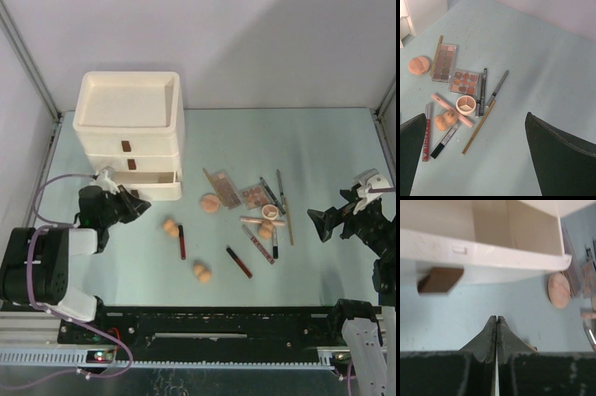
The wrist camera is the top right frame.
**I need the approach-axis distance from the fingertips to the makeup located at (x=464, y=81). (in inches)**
9.9 in

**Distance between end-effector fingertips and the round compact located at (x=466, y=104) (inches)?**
11.1 in

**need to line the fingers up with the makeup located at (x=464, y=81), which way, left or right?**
left

